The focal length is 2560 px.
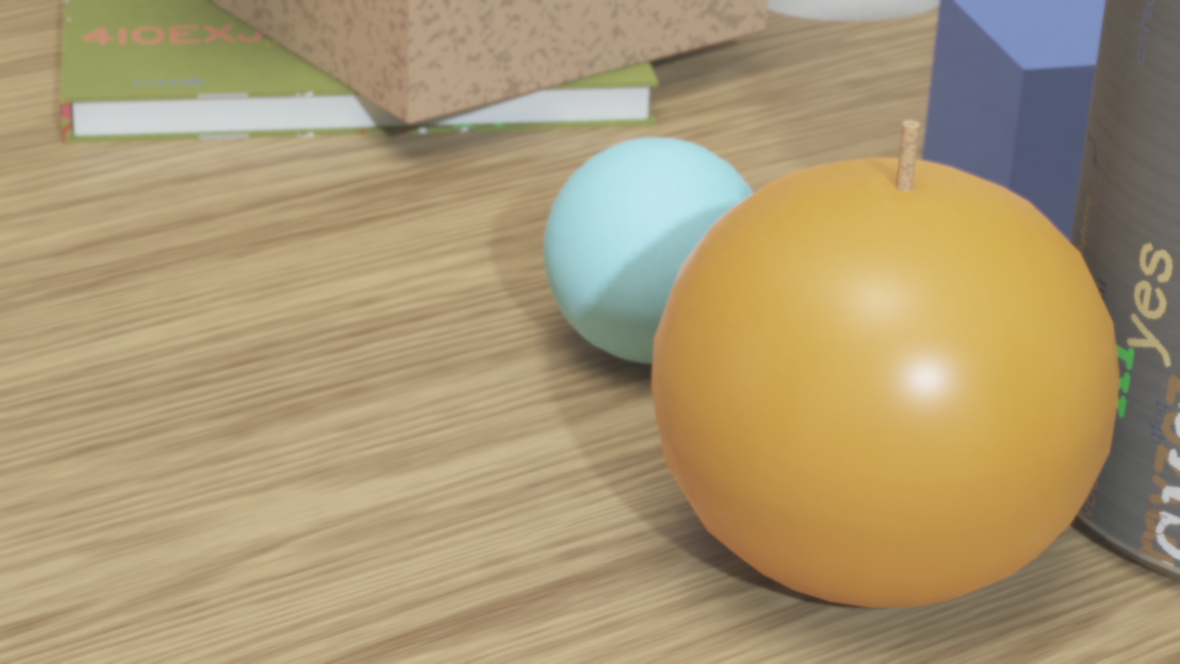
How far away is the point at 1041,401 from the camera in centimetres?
36.1

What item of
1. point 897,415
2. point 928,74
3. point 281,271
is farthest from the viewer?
point 928,74

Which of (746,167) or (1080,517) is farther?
(746,167)

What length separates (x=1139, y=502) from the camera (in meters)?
0.40

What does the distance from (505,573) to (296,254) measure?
0.376ft

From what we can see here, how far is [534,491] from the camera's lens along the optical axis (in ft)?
1.38

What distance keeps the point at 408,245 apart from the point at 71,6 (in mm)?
123

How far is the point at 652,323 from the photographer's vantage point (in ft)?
1.44

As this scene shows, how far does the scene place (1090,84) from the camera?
0.48 meters

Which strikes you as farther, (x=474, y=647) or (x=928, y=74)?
(x=928, y=74)

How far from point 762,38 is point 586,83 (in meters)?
0.07

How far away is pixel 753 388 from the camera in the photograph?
14.30 inches

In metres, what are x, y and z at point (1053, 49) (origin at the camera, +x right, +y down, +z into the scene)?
(0.088, -0.054, 0.486)

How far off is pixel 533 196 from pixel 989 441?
178 mm

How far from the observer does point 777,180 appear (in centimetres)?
38.9

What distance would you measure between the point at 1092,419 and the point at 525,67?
19.7 cm

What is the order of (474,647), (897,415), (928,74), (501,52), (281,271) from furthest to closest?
(928,74), (501,52), (281,271), (474,647), (897,415)

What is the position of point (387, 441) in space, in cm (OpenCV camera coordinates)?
(-3.4, 1.8, 43.2)

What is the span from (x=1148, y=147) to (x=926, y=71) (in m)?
0.21

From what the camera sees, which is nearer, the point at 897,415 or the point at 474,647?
the point at 897,415

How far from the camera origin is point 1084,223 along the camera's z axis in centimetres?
40.1

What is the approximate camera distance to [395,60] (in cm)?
51.8

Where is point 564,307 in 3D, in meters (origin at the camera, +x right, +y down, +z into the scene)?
(-0.004, -0.004, 0.448)
